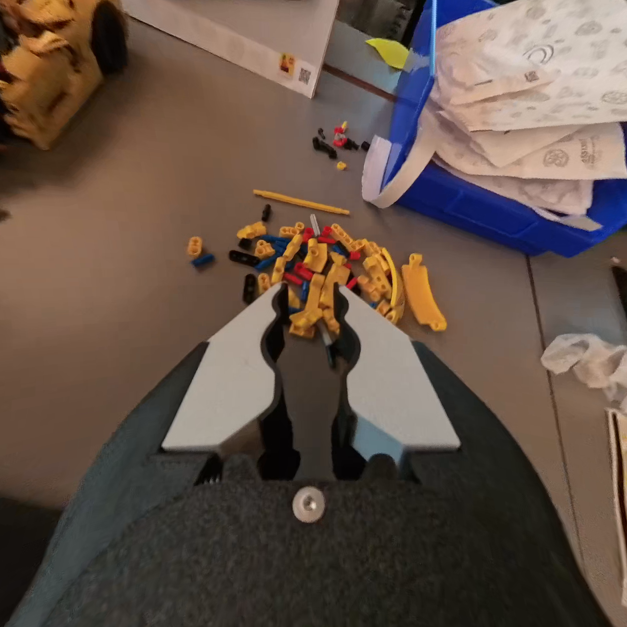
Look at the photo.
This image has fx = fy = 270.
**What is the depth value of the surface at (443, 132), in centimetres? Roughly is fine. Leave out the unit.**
27

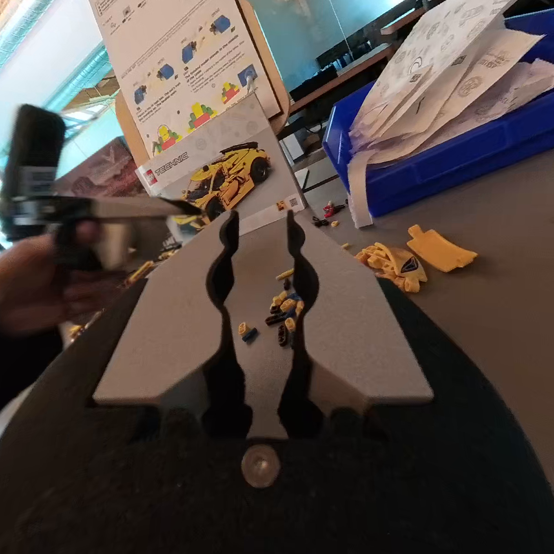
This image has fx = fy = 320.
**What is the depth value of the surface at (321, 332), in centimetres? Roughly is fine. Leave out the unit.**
8

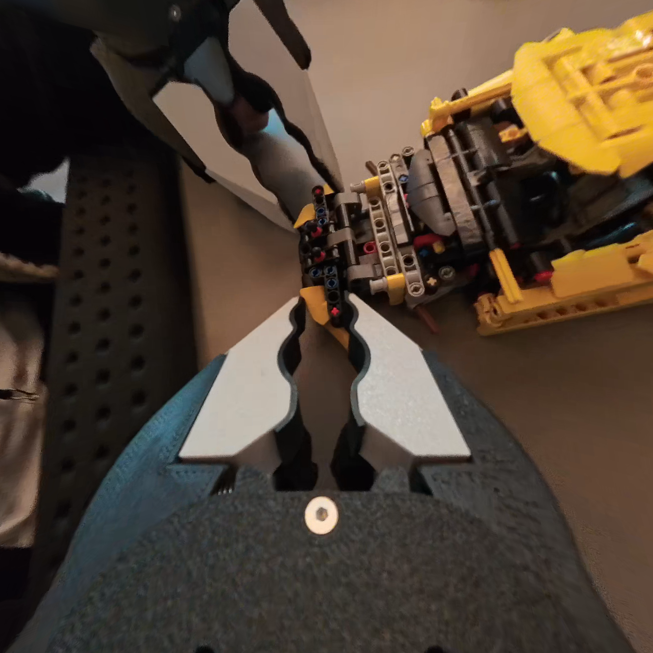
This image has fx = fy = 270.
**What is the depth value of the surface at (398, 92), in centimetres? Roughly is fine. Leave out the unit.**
22

